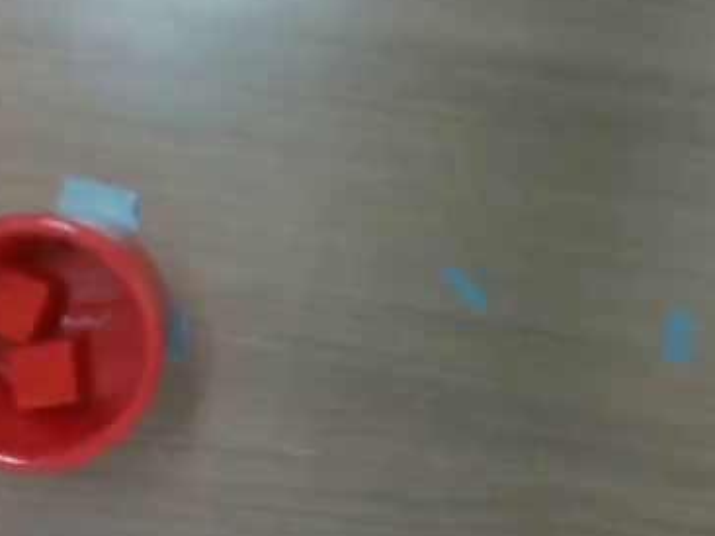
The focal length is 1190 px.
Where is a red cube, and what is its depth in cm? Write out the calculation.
Location: (42, 368)
Opposite edges: (9, 379), (79, 369)
Span in pixels = sqrt((79 - 9)**2 + (379 - 369)**2) = 71 px
Real span ~ 2.8 cm
Depth = focal length * real span / span in pixels = 1190 * 2.8 / 71 = 46.9 cm
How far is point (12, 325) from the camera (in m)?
0.478
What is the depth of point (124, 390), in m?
0.497
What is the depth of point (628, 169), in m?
0.505
